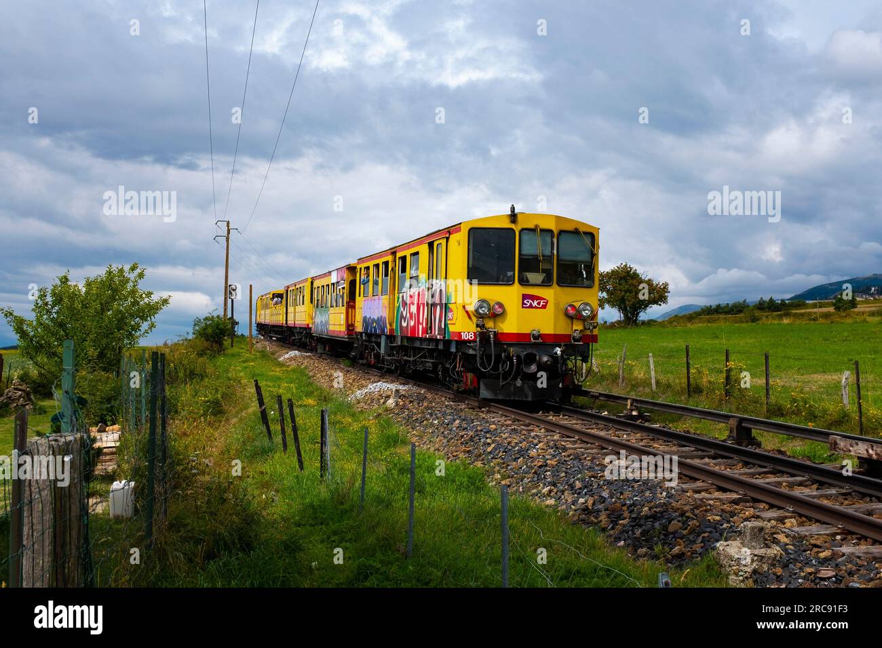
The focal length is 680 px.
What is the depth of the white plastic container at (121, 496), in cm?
671.1
